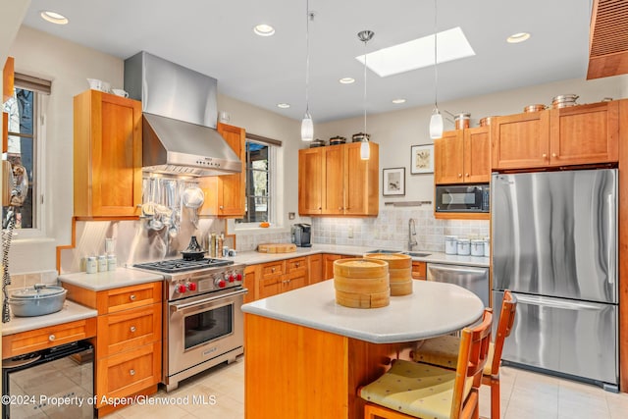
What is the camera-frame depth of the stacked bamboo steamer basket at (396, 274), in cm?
198.7
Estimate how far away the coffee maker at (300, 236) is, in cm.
491.0
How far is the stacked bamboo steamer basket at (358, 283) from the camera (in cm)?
173.0
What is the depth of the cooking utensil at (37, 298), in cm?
232.2
